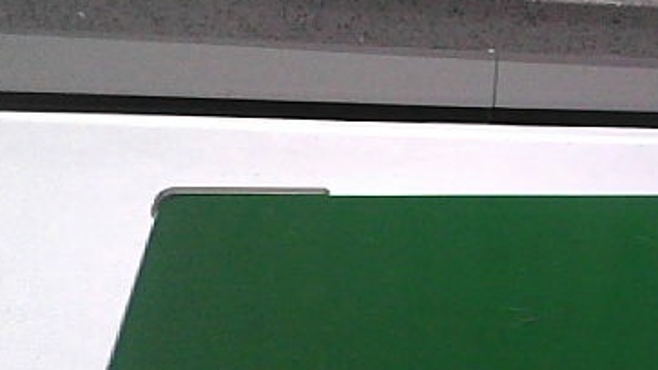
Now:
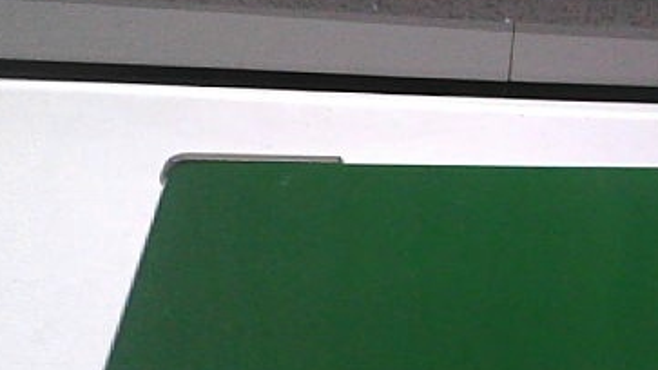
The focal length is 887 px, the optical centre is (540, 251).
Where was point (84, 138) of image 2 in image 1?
[76, 169]
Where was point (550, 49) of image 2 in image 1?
[533, 77]
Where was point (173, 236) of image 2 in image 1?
[164, 268]
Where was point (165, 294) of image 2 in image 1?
[157, 326]
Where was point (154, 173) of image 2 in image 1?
[145, 204]
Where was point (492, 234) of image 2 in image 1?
[474, 262]
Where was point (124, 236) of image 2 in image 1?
[116, 266]
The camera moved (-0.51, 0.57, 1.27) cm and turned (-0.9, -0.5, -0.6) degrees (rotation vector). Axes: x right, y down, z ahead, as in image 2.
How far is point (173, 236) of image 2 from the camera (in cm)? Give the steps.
Same point in image 1: (164, 268)
Lens distortion: small
Without the rotation = (164, 268) rotated by (0.9, 0.5, 0.6) degrees = (173, 250)
Shift in y = 250 - 236 = 14 px
Pixels from centre = 250 - 251 = -1 px
Depth = (focal length * move down - pixels from centre * move ahead) / shift = (887 * 0.57 - (-1) * 1.27) / 14 = (505.59 - (-1.27)) / 14 = 506.86 / 14 = 36.2 cm
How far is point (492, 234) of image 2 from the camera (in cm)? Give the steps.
Same point in image 1: (474, 262)
Lens distortion: small
Without the rotation = (474, 262) rotated by (0.9, 0.5, 0.6) degrees = (482, 247)
Shift in y = 247 - 234 = 13 px
Pixels from centre = 247 - 251 = -4 px
Depth = (focal length * move down - pixels from centre * move ahead) / shift = (887 * 0.57 - (-4) * 1.27) / 13 = (505.59 - (-5.08)) / 13 = 510.67 / 13 = 39.3 cm
